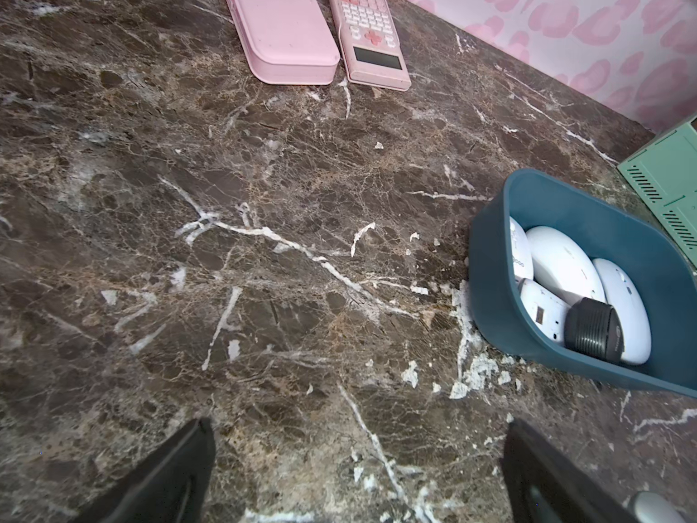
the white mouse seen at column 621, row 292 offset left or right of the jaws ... 285 millimetres right.
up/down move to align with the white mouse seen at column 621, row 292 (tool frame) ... 86 millimetres down.
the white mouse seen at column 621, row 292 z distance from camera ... 326 millimetres.
